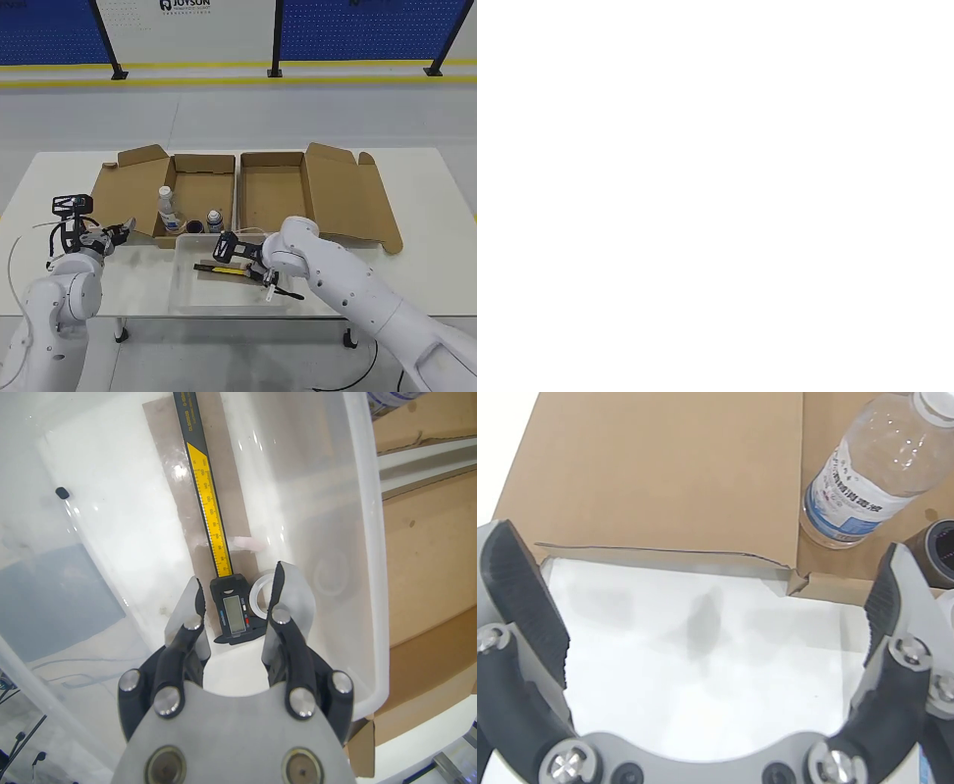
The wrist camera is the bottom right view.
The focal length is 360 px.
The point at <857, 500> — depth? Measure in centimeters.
It's roughly 23.8 cm from the lens.
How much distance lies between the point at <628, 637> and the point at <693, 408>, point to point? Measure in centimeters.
Just about 21.1 cm.
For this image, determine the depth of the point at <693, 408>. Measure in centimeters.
It's 30.9 cm away.
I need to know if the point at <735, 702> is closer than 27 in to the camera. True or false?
true
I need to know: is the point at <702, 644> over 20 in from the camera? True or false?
false
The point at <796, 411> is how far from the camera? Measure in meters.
0.285 m, roughly.
